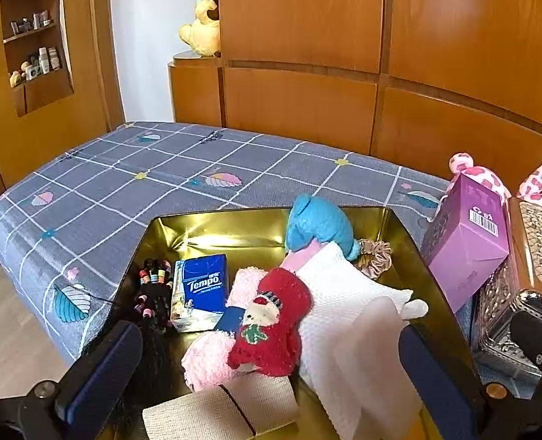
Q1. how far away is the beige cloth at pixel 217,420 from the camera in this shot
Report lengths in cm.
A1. I'd estimate 16.6 cm.

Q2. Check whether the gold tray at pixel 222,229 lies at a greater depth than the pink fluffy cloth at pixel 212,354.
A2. yes

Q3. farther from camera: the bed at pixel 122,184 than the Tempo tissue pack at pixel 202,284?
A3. yes

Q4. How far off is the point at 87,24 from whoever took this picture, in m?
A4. I'd say 1.318 m.

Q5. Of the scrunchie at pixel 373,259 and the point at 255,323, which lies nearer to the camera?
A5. That's the point at 255,323.

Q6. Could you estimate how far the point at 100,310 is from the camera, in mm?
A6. It's 283 mm away.

